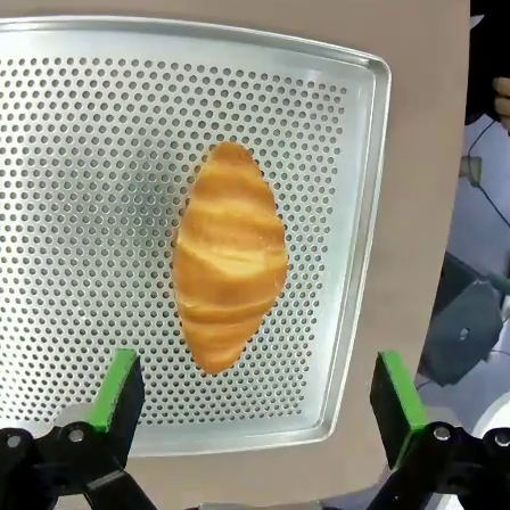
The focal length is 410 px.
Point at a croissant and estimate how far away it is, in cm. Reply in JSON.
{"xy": [228, 255], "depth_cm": 22.2}
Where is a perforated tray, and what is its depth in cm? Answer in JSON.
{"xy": [27, 136], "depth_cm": 22.0}
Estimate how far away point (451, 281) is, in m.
0.977
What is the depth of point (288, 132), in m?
0.265
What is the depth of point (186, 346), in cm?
28.1
